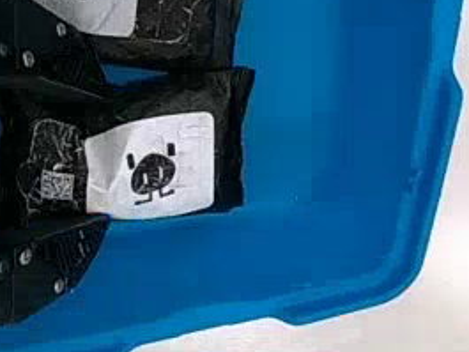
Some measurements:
Q: After the black packet at (61, 128) and the white label at (151, 156) trade places, the white label at (151, 156) ends up on which side of where it started in the image, left or right?
A: left
Q: Suppose the frame were flipped horizontally; would the black packet at (61, 128) then be leftward of the white label at (151, 156)?
A: no
